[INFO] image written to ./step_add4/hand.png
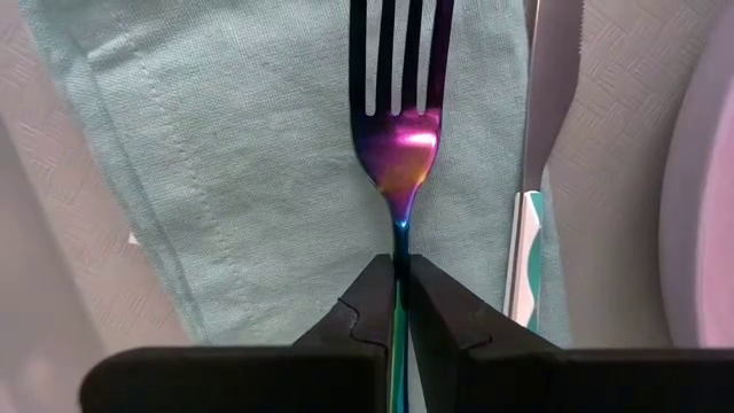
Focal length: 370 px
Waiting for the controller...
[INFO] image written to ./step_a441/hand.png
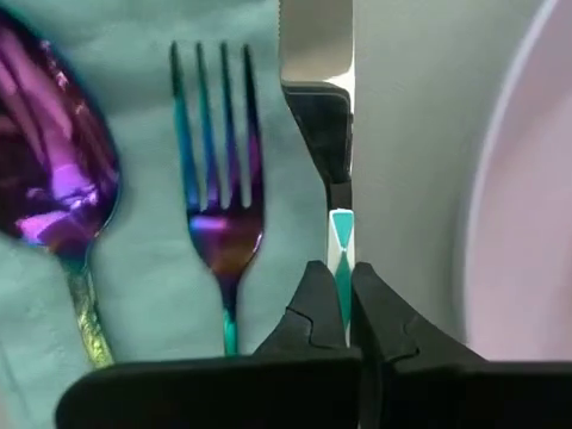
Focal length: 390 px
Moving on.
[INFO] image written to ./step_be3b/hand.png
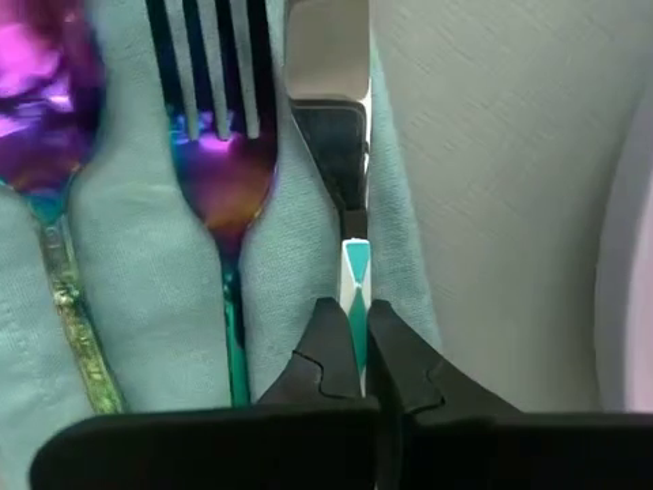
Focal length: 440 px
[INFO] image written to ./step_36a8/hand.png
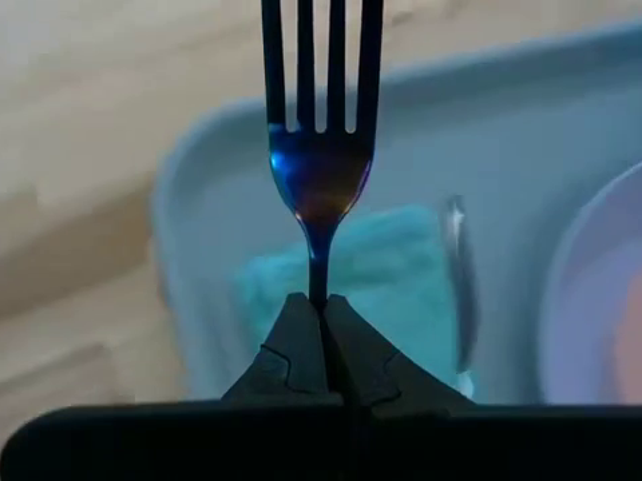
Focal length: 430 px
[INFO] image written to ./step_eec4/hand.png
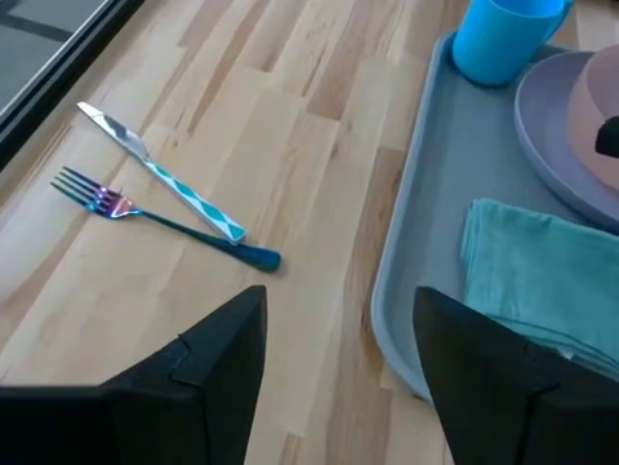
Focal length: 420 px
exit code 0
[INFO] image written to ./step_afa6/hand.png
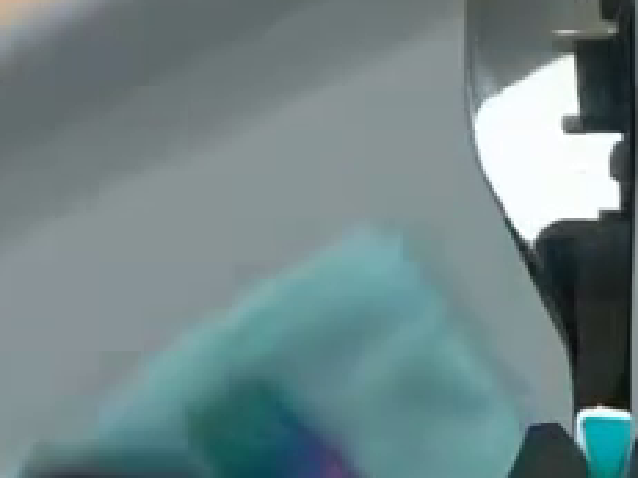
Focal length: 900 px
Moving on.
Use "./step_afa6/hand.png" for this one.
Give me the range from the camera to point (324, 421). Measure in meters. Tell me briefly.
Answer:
About 0.214 m.
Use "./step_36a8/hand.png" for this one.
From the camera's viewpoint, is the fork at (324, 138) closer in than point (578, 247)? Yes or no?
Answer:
Yes
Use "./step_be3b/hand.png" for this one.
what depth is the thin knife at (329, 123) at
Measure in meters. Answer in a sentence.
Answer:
It's about 0.098 m away.
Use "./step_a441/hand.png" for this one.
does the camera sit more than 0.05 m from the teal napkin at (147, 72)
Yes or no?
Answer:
Yes
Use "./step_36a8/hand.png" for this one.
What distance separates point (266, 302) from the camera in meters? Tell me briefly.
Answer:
Depth: 0.260 m.
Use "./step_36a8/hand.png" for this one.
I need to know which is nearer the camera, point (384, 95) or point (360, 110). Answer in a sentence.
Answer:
It looks like point (360, 110) is nearer.
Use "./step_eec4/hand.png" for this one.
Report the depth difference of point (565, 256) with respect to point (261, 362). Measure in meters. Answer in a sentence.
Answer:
It's 0.274 m deeper.
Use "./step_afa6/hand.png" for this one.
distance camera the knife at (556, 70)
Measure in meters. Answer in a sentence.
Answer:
I'd say 0.106 m.
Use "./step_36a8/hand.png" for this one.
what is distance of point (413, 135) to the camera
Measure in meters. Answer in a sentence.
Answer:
That's 0.299 m.
